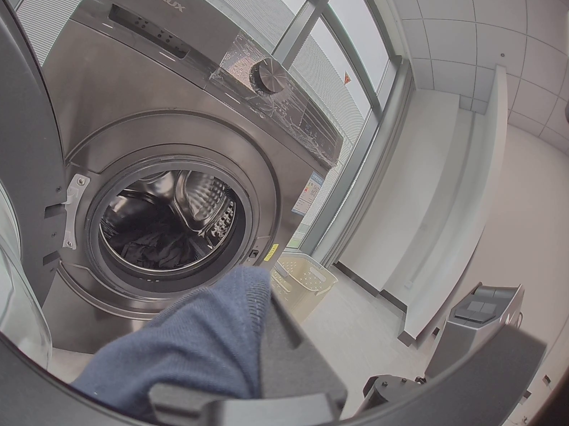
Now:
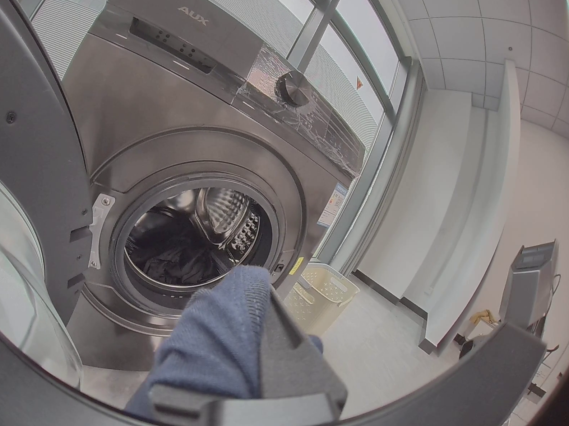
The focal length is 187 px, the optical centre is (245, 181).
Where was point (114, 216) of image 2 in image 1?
[89, 196]
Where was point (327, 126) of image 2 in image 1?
[303, 115]
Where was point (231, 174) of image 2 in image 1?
[204, 157]
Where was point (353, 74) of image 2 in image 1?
[342, 69]
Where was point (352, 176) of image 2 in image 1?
[328, 165]
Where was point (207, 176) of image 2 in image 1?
[180, 159]
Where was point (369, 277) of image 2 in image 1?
[350, 269]
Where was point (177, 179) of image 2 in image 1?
[150, 160]
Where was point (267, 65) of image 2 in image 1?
[243, 52]
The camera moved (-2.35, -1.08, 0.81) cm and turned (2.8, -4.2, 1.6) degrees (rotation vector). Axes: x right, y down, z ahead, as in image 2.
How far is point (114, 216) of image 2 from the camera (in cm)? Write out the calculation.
In image 1: (89, 196)
Lens distortion: too large to triangulate
Depth ≈ 23.2 cm
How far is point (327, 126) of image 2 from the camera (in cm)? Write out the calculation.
In image 1: (303, 115)
Lens distortion: too large to triangulate
Depth ≈ 33.9 cm
